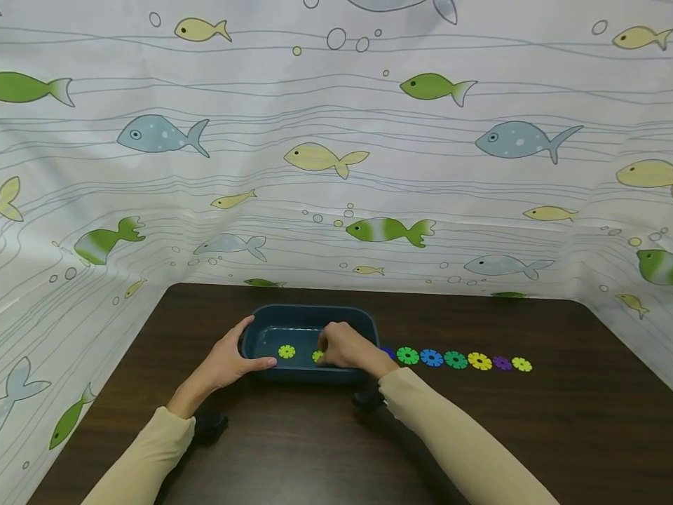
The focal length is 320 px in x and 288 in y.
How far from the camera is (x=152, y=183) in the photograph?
0.54 meters

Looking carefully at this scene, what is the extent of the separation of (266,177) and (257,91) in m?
0.16

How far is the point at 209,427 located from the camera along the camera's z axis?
18.29 inches

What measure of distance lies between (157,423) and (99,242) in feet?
1.18

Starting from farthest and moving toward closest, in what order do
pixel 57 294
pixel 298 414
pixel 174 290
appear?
pixel 174 290 → pixel 298 414 → pixel 57 294

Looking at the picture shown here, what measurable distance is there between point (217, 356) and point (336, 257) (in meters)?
0.34

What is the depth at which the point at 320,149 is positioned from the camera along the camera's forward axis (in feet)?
1.87

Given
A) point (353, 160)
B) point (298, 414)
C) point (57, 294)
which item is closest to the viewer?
point (57, 294)

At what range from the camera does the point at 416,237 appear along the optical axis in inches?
26.88

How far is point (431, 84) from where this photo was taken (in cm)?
50.1

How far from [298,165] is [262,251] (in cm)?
23.8

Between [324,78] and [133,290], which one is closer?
[324,78]

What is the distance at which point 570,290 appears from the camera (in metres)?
0.82

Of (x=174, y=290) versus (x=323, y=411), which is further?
(x=174, y=290)

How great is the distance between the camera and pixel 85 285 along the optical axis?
46.4 centimetres

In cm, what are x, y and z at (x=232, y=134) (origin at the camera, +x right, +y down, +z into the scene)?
(-16.8, -21.1, 50.6)

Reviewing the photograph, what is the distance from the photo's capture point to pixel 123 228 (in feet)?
1.91

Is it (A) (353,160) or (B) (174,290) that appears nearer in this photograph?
(A) (353,160)

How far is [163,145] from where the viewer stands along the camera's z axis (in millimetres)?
503

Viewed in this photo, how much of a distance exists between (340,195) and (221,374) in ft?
1.31

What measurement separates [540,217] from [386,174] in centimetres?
30.3

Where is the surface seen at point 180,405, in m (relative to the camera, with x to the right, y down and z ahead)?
(-0.218, 0.237, 0.434)

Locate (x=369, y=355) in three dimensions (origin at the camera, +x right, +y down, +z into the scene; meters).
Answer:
(0.050, 0.180, 0.521)
